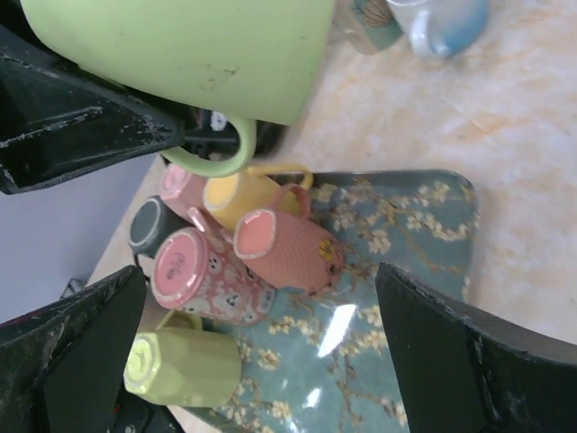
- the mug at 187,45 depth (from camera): 125mm.
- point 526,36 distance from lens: 400mm.
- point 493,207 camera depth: 357mm.
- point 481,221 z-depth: 359mm.
